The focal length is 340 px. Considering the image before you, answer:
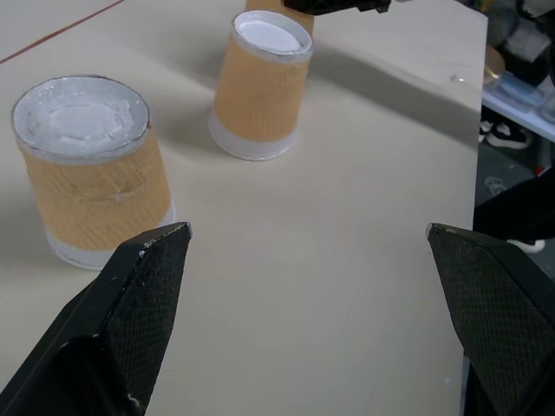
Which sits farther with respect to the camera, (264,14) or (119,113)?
(264,14)

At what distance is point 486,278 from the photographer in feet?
0.241

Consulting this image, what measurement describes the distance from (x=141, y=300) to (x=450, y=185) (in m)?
0.319

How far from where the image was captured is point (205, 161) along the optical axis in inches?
10.59

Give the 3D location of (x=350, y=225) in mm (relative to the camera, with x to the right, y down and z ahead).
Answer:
(57, 13, 266)

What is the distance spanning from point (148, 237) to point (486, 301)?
77 mm

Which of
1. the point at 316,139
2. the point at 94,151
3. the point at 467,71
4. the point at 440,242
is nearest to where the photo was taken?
the point at 440,242

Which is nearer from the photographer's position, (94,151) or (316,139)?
(94,151)

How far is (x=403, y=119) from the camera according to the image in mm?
362

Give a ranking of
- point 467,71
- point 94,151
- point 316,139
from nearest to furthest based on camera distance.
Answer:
1. point 94,151
2. point 316,139
3. point 467,71

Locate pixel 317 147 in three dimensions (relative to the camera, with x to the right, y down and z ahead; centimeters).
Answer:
(3.6, -5.5, 30.6)

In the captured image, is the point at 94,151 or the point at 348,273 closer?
the point at 94,151

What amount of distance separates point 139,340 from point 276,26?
0.753 ft

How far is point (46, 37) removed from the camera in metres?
0.305

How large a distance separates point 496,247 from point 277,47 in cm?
19.6

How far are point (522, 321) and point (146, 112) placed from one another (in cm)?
16.3

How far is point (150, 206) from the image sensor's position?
0.633 ft

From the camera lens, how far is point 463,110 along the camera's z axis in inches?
15.82

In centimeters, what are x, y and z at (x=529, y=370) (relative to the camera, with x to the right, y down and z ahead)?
(4.5, 2.9, 6.1)

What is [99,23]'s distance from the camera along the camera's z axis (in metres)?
0.331

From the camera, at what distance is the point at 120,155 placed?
15.5 cm

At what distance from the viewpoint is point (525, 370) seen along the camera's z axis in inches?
2.43

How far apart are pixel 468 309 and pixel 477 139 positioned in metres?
0.358
